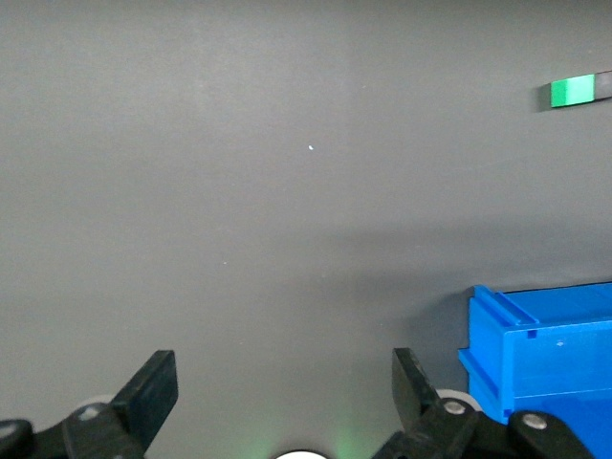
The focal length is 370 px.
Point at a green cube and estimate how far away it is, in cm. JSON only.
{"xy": [577, 90], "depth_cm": 50.9}
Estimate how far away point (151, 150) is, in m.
0.549
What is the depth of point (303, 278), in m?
0.595
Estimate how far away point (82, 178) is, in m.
0.555
